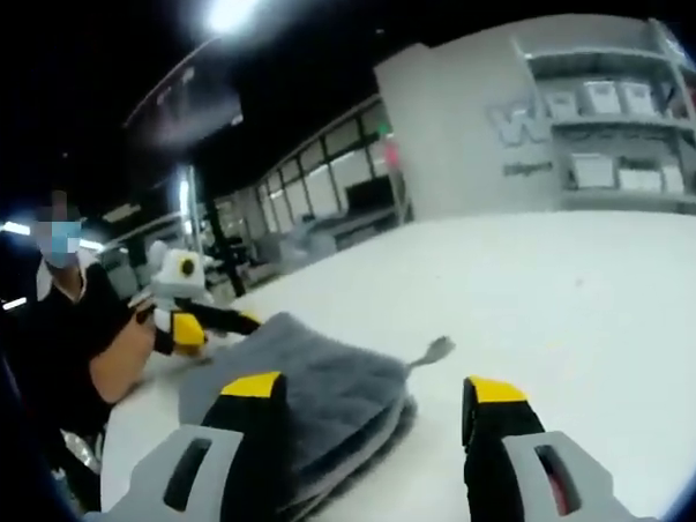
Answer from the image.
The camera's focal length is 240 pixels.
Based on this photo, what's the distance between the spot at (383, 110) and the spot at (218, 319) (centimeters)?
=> It's about 382 cm.
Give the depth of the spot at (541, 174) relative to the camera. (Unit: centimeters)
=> Approximately 169 cm.
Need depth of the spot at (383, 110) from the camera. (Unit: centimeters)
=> 319 cm.
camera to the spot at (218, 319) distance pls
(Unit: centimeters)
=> That's 28 cm.
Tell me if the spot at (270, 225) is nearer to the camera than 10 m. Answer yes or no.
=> yes
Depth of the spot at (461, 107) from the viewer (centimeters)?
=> The camera is 199 cm from the spot at (461, 107).
